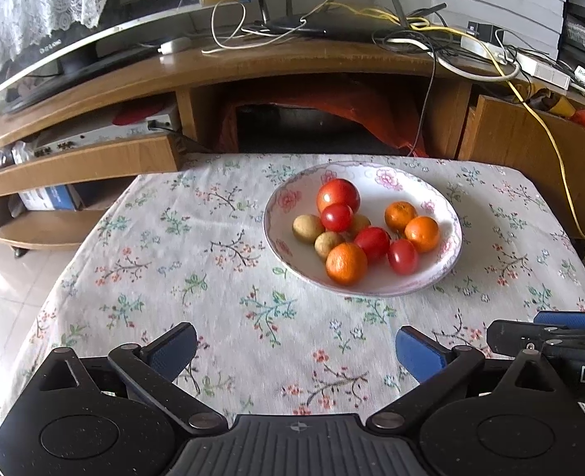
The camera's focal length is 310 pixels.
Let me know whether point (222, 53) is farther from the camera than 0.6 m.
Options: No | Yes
No
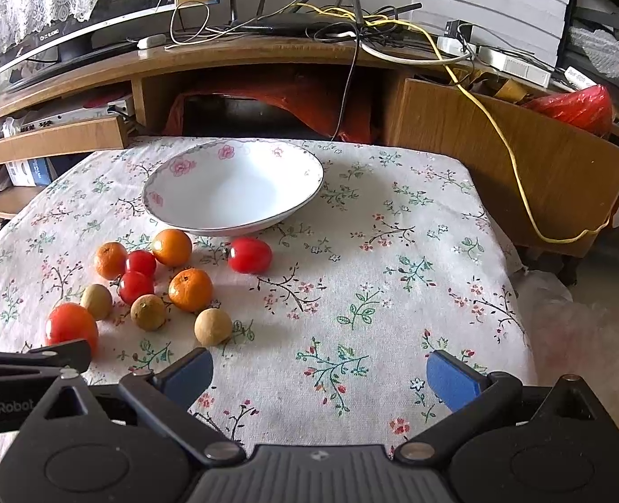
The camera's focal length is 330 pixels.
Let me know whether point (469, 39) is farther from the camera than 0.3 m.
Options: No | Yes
Yes
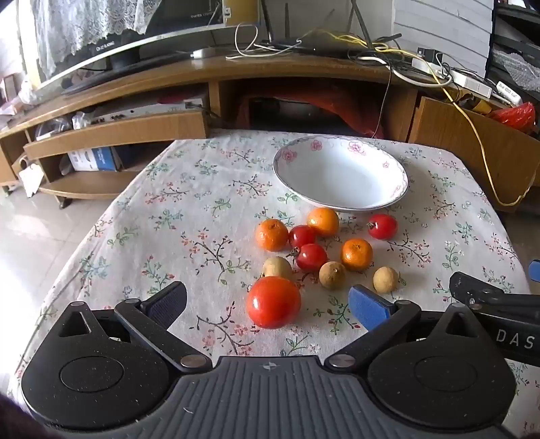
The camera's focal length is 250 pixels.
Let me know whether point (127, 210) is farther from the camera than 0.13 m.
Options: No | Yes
Yes
